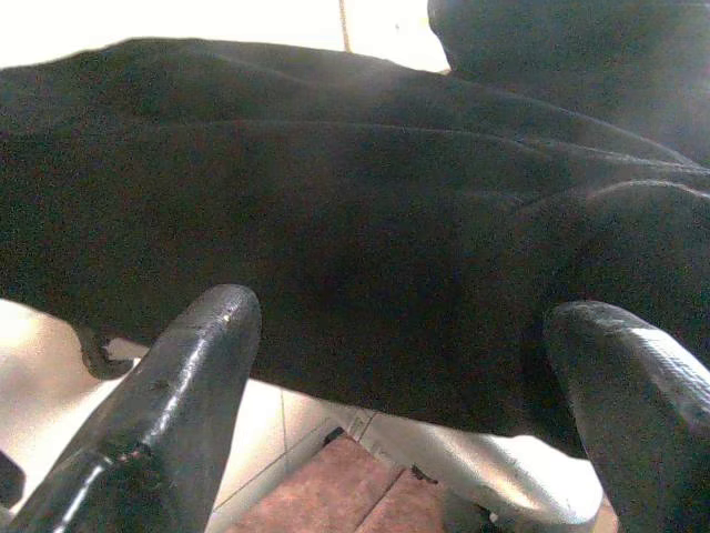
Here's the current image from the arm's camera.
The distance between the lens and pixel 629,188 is 104 mm.
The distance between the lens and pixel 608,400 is 80 mm.
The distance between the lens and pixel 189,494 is 65 mm.
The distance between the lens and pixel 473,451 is 315 mm.
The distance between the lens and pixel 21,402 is 610 mm.
